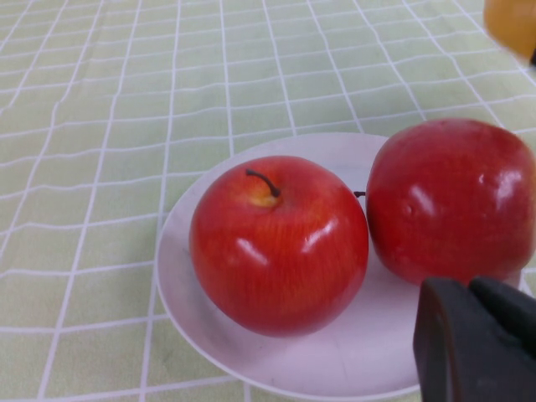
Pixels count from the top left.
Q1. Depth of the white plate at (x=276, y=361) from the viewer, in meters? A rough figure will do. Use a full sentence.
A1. In camera coordinates, the white plate at (x=276, y=361) has a depth of 0.24 meters.

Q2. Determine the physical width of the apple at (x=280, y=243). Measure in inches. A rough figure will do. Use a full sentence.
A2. Width-wise, the apple at (x=280, y=243) comes in at 3 inches.

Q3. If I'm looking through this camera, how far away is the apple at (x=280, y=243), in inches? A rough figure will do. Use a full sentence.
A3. In this image, the depth of the apple at (x=280, y=243) is roughly 8 inches.

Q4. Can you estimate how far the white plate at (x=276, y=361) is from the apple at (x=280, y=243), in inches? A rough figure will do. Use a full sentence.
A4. Measured point to point, the apple at (x=280, y=243) and the white plate at (x=276, y=361) are 3 inches apart.

